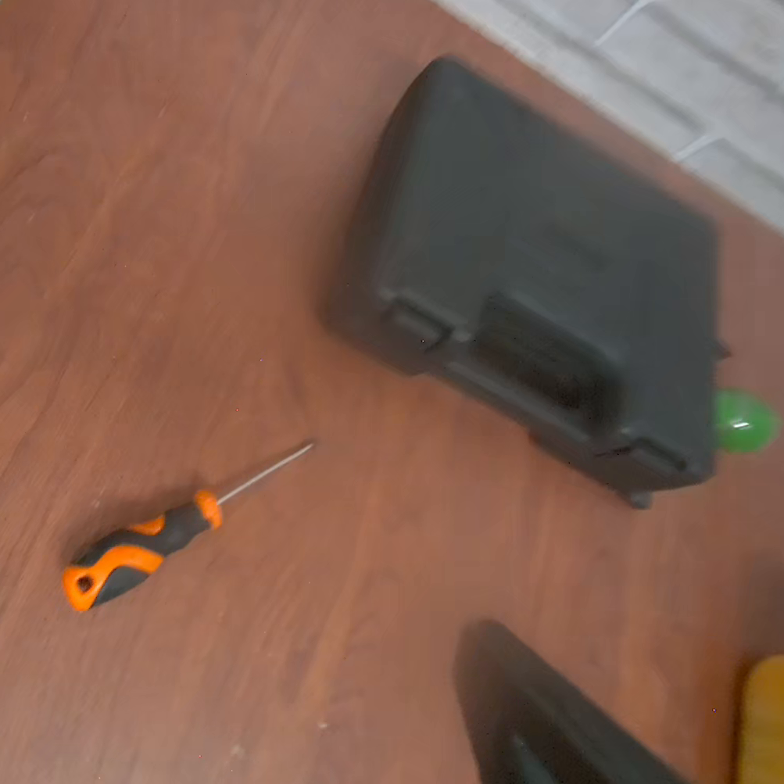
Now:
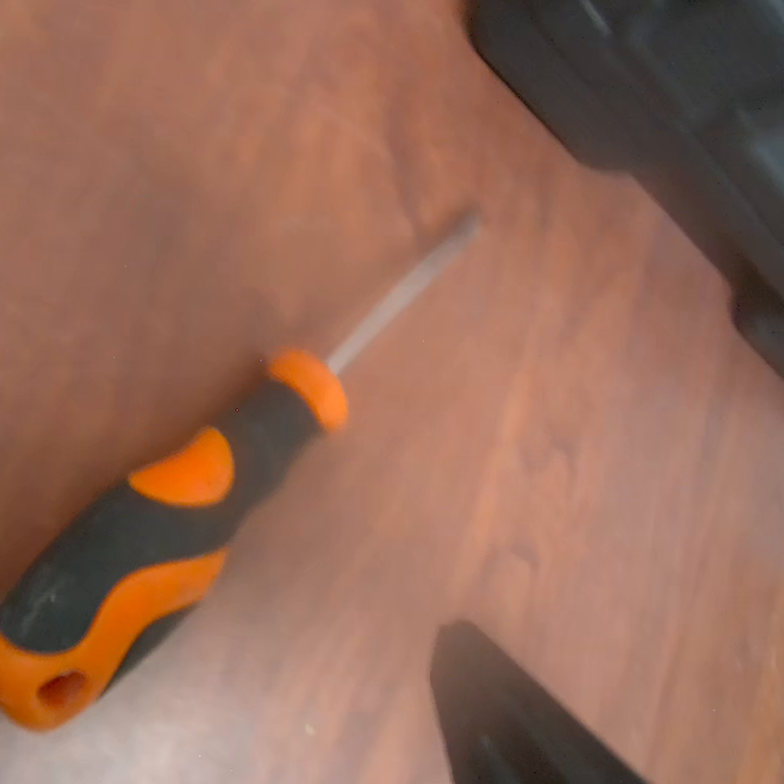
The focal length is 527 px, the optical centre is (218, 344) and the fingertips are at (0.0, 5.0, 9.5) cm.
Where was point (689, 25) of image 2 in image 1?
[387, 328]
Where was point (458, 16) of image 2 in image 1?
[316, 317]
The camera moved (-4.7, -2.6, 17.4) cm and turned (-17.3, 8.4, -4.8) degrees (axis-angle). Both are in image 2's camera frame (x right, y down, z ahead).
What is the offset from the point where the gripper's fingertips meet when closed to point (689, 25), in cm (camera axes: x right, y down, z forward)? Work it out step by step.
In image 1: (387, 328)
Lens distortion: small
Corrected for the turn = (387, 328) rotated by (17.3, -8.4, 4.8) degrees = (319, 177)
Disparity in x = 319 - 689 = -370 px
Pixels from centre = 319 - 218 = 101 px
Depth = (focal length × move right - pixels from centre × move ahead) / disparity = (527 × (-4.7) - 101 × 17.4) / (-370) = (-2476.9 - 1757.4) / (-370) = -4234.3 / (-370) = 11.4 cm
Right of the camera ≈ 10.2 cm
Down from the camera ≈ -6.5 cm
Offset = (right, down, depth) - fingertips = (10.2, -6.5, 11.4) - (0.0, 5.0, 9.5) = (10.2, -11.5, 1.9) cm
Between the fingers? no
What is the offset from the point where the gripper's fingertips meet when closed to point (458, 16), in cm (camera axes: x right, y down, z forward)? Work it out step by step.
In image 1: (316, 317)
Lens distortion: small
Corrected for the turn = (316, 317) rotated by (17.3, -8.4, 4.8) degrees = (250, 157)
Disparity in x = 250 - 458 = -208 px
Pixels from centre = 250 - 218 = 32 px
Depth = (focal length × move right - pixels from centre × move ahead) / disparity = (527 × (-4.7) - 32 × 17.4) / (-208) = (-2476.9 - 556.8) / (-208) = -3033.7 / (-208) = 14.6 cm
Right of the camera ≈ 6.7 cm
Down from the camera ≈ -8.5 cm
Offset = (right, down, depth) - fingertips = (6.7, -8.5, 14.6) - (0.0, 5.0, 9.5) = (6.7, -13.5, 5.1) cm
Between the fingers? no
